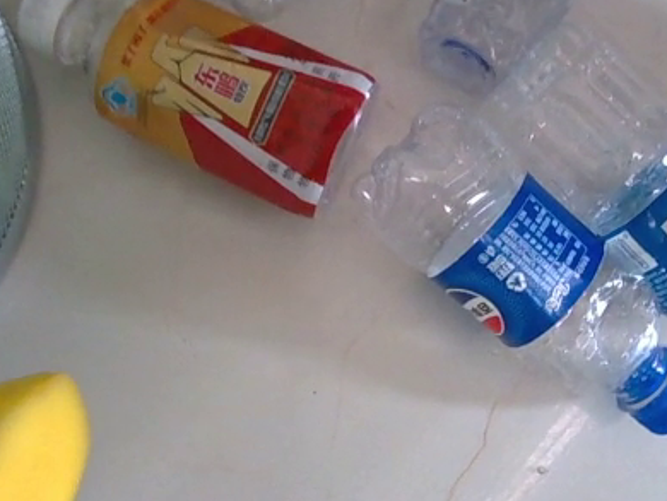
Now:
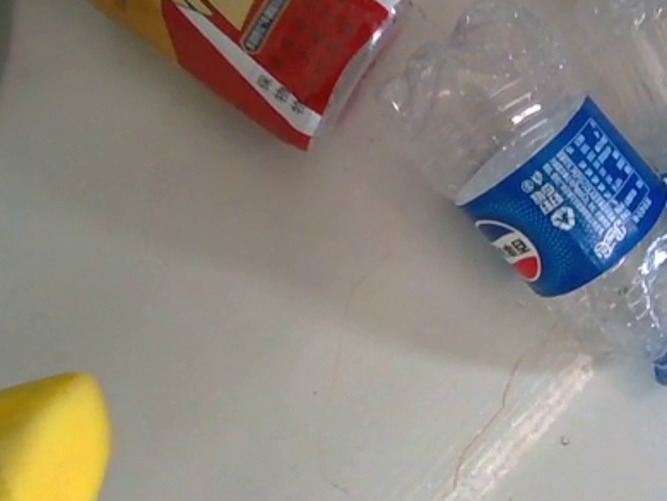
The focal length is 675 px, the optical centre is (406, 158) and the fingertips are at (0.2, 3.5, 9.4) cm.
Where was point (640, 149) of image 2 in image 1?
[576, 213]
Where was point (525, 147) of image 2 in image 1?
[479, 226]
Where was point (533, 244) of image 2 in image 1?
[494, 305]
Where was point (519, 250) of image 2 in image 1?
[484, 311]
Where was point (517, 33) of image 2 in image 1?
[460, 131]
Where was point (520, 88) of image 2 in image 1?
[469, 178]
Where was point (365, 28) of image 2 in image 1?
[348, 111]
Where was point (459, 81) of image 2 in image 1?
[416, 177]
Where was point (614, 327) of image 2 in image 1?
[572, 367]
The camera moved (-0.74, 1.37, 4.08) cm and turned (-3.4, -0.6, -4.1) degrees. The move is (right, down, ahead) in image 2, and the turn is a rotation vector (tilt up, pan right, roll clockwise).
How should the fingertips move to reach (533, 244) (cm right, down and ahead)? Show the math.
Match in image 1: (494, 305)
Lens distortion: small
With the camera's turn undone = (494, 305) rotated by (3.4, 0.6, 4.1) degrees = (491, 270)
Parallax in x = 491 - 533 = -42 px
Pixels from centre = 491 - 406 = 85 px
Depth = (focal length * move right - pixels from centre * move ahead) / parallax = (675 * (-0.74) - 85 * 4.08) / (-42) = (-499.5 - 346.8) / (-42) = -846.3 / (-42) = 20.1 cm
Right of the camera = (x - centre x) * depth / focal length = (533 - 406) * 20.1 / 675 = 3.8 cm
Down from the camera = (y - centre y) * depth / focal length = (244 - 158) * 20.1 / 675 = 2.6 cm
Offset = (right, down, depth) - fingertips = (3.8, 2.6, 20.1) - (0.2, 3.5, 9.4) = (3.6, -0.9, 10.7) cm
Would closing now pinch that exact spot? no
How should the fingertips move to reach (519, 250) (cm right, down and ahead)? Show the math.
Match in image 1: (484, 311)
Lens distortion: small
With the camera's turn undone = (484, 311) rotated by (3.4, 0.6, 4.1) degrees = (481, 275)
Parallax in x = 481 - 519 = -38 px
Pixels from centre = 481 - 406 = 75 px
Depth = (focal length * move right - pixels from centre * move ahead) / parallax = (675 * (-0.74) - 75 * 4.08) / (-38) = (-499.5 - 306) / (-38) = -805.5 / (-38) = 21.2 cm
Right of the camera = (x - centre x) * depth / focal length = (519 - 406) * 21.2 / 675 = 3.5 cm
Down from the camera = (y - centre y) * depth / focal length = (250 - 158) * 21.2 / 675 = 2.9 cm
Offset = (right, down, depth) - fingertips = (3.5, 2.9, 21.2) - (0.2, 3.5, 9.4) = (3.3, -0.6, 11.8) cm
Would closing now pinch that exact spot? no
